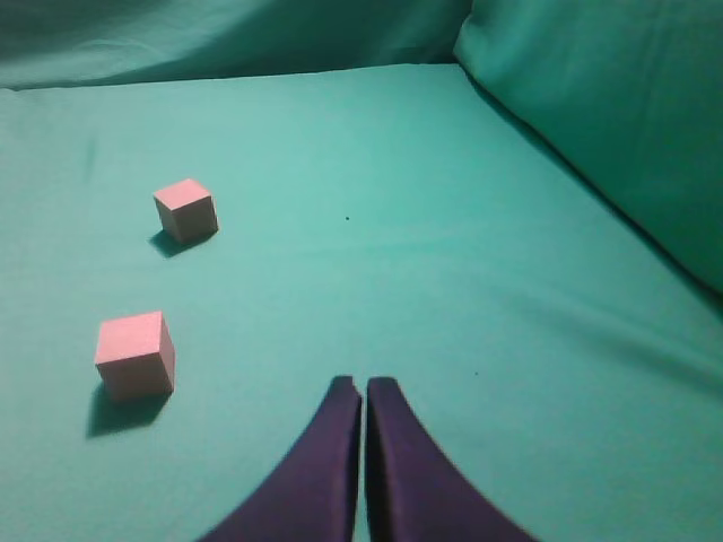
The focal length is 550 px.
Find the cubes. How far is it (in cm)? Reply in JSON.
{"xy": [184, 210], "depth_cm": 38.0}
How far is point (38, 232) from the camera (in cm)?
41.5
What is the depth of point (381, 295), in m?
0.34
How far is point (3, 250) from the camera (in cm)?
39.8
